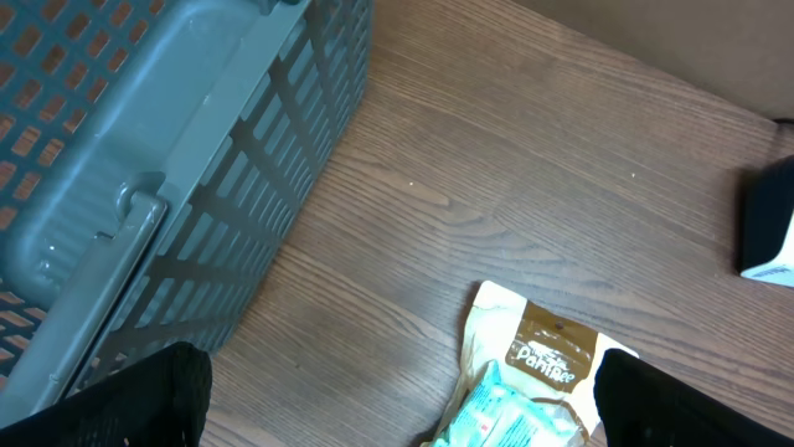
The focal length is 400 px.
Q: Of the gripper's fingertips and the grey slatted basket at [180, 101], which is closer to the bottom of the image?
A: the gripper's fingertips
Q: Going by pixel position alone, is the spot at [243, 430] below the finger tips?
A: yes
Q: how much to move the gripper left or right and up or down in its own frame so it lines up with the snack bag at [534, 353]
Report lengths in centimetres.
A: 11.9 cm right / 18.3 cm down
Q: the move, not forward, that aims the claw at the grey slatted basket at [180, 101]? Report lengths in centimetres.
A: 22.9 cm left / 0.3 cm up
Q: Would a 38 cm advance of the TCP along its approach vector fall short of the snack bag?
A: no
